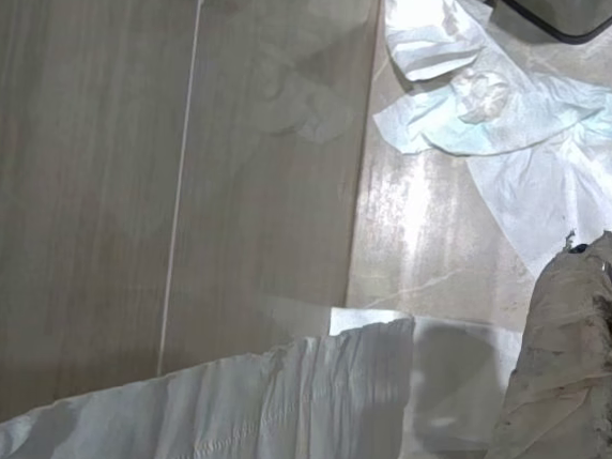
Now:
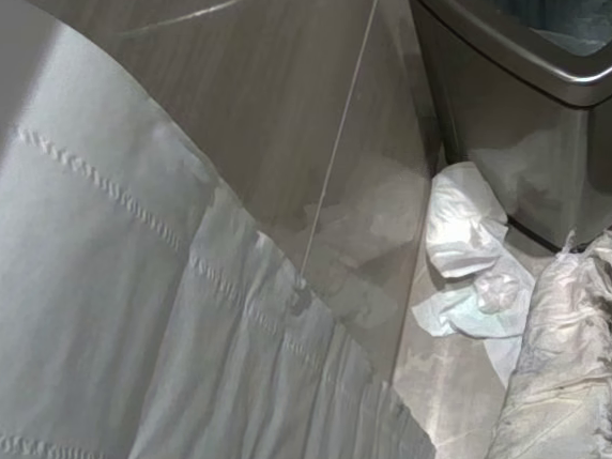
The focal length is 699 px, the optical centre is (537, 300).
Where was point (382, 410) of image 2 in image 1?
[309, 376]
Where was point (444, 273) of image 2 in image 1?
[410, 74]
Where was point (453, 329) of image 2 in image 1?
[427, 144]
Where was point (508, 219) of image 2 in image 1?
out of view
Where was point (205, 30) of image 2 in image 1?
out of view
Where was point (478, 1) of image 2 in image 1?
out of view
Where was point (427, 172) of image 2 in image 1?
out of view
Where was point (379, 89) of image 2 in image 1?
out of view
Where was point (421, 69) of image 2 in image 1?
out of view
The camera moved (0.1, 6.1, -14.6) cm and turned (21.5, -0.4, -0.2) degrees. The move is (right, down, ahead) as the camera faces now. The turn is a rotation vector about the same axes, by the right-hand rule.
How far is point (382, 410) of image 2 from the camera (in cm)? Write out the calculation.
In image 1: (309, 376)
Lens distortion: small
Without the rotation = (309, 376) rotated by (-21.5, 0.4, 0.2) degrees = (286, 666)
Shift in y = 666 - 410 = 256 px
Pixels from centre = 666 - 300 = 366 px
Depth = (focal length · move down - pixels from centre · move ahead) / shift = (699 · 6.1 - 366 · (-14.6)) / 256 = (4263.9 - (-5343.6)) / 256 = 9607.5 / 256 = 37.5 cm
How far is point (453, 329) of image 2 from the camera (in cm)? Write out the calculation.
In image 1: (427, 144)
Lens distortion: small
Without the rotation = (427, 144) rotated by (-21.5, 0.4, 0.2) degrees = (433, 409)
Shift in y = 409 - 329 = 80 px
Pixels from centre = 409 - 300 = 109 px
Depth = (focal length · move down - pixels from centre · move ahead) / shift = (699 · 6.1 - 109 · (-14.6)) / 80 = (4263.9 - (-1591.4)) / 80 = 5855.3 / 80 = 73.2 cm
